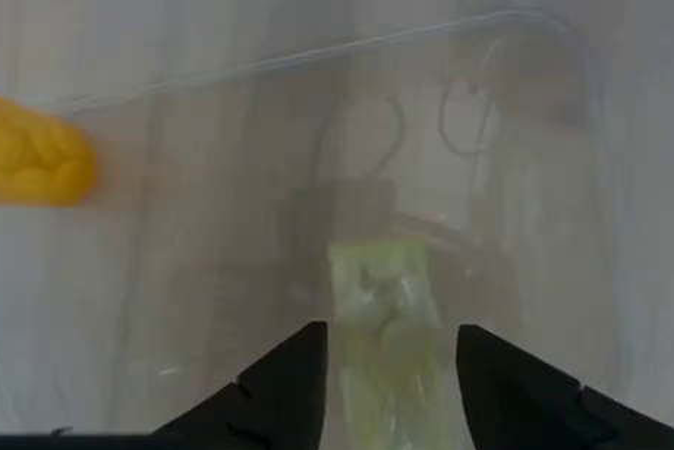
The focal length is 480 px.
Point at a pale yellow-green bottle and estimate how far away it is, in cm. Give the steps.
Location: (391, 373)
Edges: (340, 385), (440, 371)
Span in pixels = √((440 − 340)² + (385 − 371)²) = 101 px
Real span ≈ 2.7 cm
Depth = focal length × real span / span in pixels = 480 × 2.7 / 101 = 12.8 cm
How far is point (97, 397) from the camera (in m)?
0.124
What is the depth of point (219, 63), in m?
0.115
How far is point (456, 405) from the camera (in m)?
0.131
